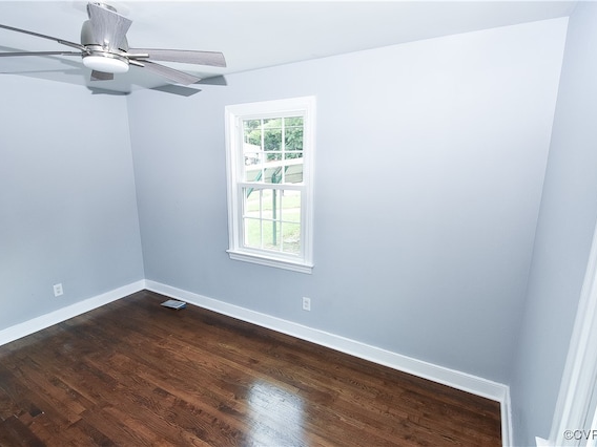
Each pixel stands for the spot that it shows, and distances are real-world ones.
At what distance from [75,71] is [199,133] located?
3.53 feet

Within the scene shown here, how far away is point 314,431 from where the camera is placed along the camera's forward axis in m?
1.85

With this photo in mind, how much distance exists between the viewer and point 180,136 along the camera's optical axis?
3084mm

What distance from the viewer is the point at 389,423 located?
1914 mm

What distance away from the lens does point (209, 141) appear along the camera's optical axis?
9.59 ft

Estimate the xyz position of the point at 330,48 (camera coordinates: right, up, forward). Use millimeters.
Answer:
(215, 1183, 2079)

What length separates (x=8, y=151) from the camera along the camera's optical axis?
2.56 metres

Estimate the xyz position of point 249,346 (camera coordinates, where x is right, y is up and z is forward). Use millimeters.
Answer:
(-431, -1084, 2685)

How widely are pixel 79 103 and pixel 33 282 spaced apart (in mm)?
1776

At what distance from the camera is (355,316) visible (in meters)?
2.52

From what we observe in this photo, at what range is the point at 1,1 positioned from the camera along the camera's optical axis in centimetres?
140

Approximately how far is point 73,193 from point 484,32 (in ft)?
11.9

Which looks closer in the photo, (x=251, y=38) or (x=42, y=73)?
(x=251, y=38)

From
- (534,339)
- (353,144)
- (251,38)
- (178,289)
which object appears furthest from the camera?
(178,289)

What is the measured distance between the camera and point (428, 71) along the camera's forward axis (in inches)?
77.1

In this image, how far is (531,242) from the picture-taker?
1.87 metres

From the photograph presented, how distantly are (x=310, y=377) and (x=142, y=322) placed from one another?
1814mm

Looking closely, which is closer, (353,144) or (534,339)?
(534,339)

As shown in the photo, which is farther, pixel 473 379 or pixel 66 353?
pixel 66 353

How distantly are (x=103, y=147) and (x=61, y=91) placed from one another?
1.94 feet

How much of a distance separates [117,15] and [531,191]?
7.40 ft

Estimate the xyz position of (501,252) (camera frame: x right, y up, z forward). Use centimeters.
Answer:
(127, -18, 195)

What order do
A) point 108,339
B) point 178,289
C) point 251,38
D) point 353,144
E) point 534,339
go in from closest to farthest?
point 534,339, point 251,38, point 353,144, point 108,339, point 178,289
